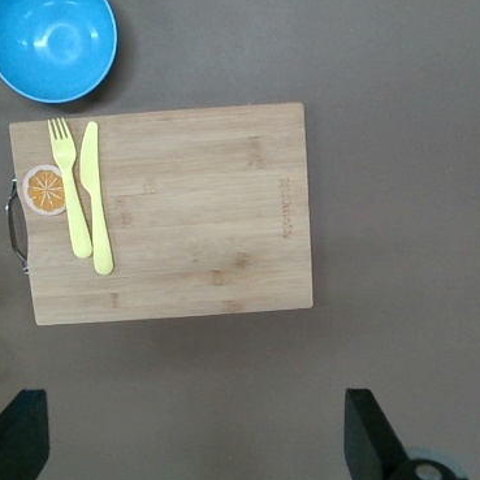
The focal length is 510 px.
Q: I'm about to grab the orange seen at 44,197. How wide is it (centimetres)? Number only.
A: 4.5
